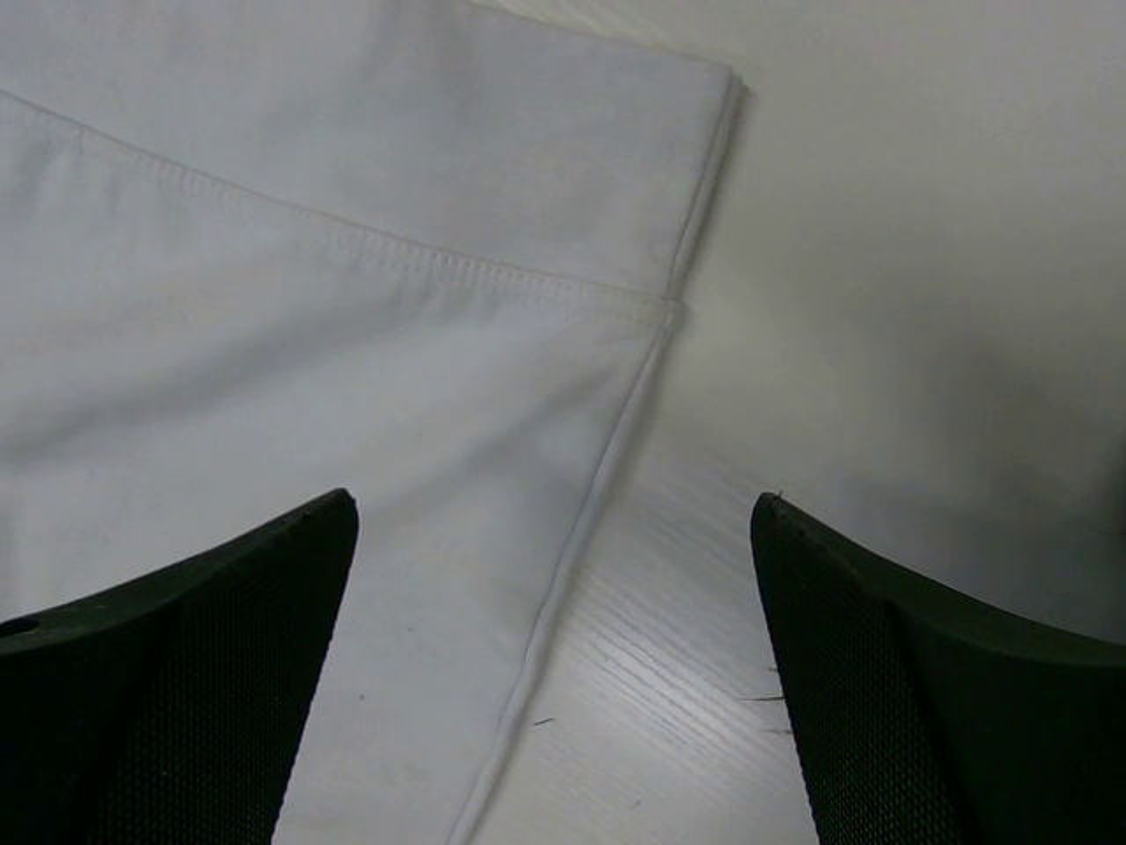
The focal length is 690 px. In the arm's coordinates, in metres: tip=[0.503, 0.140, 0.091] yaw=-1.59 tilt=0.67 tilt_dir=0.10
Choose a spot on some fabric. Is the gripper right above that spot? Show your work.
Fabric: pixel (358, 245)
Going straight down, the gripper lands at: (583, 433)
Error right in the picture ~ -0.069 m
Error up in the picture ~ 0.058 m
Picture right, in the arm's axes = (cos(yaw), sin(yaw)) = (cos(-1.59), sin(-1.59)) = (-0.019, -1.000)
Picture up, in the arm's axes = (-sin(yaw), cos(yaw)) = (1.000, -0.019)
Move = error right * picture right + error up * picture up = -0.069 * (-0.019, -1.000) + 0.058 * (1.000, -0.019) = (0.059, 0.068) m
New position = tip + move = (0.503, 0.140) + (0.059, 0.068) = (0.562, 0.208) m
Distance to move = sqrt(0.059**2 + 0.068**2) = 0.090 m
Lined up (within 0.02 m)? 0.090 >= 0.02, so no
